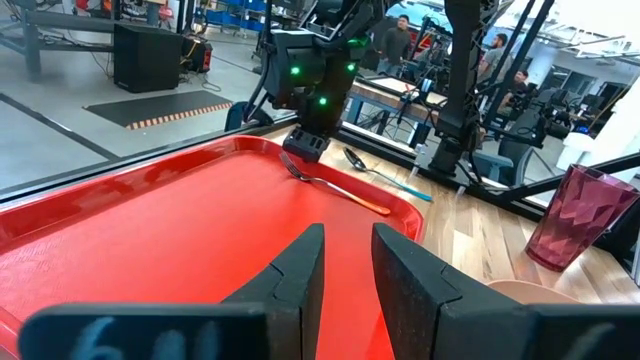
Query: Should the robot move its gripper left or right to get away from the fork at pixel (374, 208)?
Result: Left.
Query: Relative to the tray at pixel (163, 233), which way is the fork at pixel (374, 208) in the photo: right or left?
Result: Right.
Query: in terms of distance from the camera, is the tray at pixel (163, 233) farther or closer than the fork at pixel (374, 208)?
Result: Closer.
